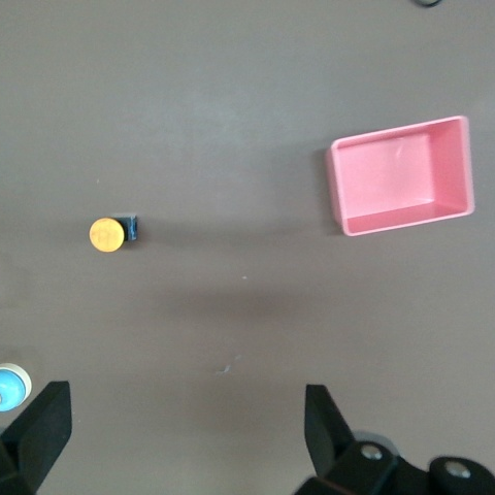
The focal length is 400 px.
In this picture, how far from the camera is the yellow cap at (106, 232)?
0.451 meters
From what the wrist cam shows, up or down to be dead-on the yellow cap at (106, 232)?
up
Which direction and how far sideways to align the fingertips with the yellow cap at (106, 232)?
left 0.112 meters
